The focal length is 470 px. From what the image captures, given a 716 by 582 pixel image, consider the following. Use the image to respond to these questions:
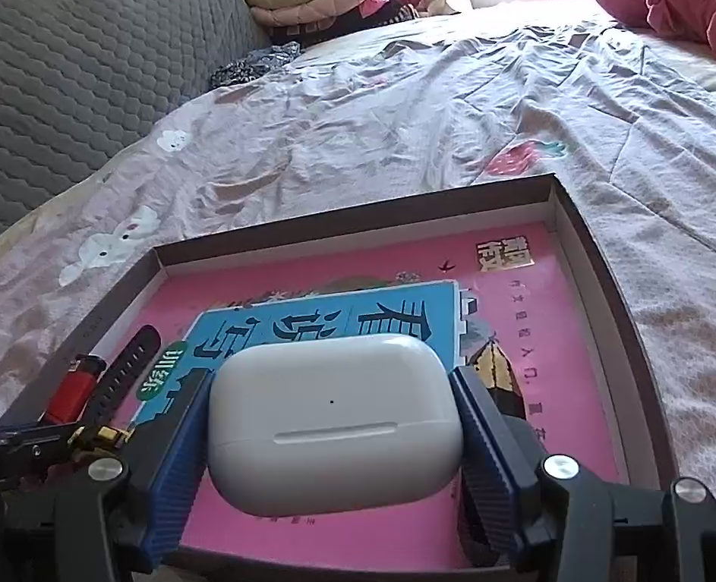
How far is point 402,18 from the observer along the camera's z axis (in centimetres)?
168.7

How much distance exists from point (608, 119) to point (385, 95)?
1.070ft

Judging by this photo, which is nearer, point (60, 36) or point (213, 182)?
point (213, 182)

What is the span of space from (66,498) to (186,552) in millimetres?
72

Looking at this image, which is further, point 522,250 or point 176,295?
point 176,295

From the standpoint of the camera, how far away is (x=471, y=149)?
0.408 m

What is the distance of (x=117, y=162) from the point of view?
2.678ft

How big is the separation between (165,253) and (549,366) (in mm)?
292

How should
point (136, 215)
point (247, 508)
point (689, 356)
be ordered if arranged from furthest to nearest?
point (136, 215), point (689, 356), point (247, 508)

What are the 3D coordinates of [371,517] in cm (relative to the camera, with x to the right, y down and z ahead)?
(0.6, 8.0, 15.2)

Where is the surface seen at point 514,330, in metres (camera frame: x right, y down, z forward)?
(0.073, 0.019, 0.209)

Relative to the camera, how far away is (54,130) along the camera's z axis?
2.645 ft

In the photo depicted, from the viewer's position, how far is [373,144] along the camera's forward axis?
1.550ft

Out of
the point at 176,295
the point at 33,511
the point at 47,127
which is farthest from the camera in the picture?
the point at 47,127

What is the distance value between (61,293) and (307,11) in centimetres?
169.3

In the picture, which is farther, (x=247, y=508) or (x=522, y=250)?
(x=522, y=250)

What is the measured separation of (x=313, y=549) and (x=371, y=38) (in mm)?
1519

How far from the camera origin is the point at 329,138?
1.741 feet

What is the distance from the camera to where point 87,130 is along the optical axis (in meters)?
0.894

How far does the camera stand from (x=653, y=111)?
37.3cm

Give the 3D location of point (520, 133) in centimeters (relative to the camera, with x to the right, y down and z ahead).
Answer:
(15.8, -14.9, 41.3)

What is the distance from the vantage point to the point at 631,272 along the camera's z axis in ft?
0.715
